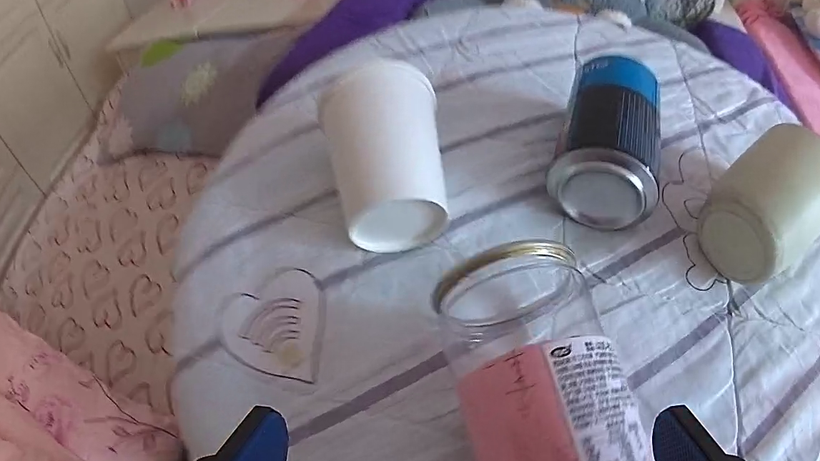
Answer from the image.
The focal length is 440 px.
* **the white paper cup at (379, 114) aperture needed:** 2 in
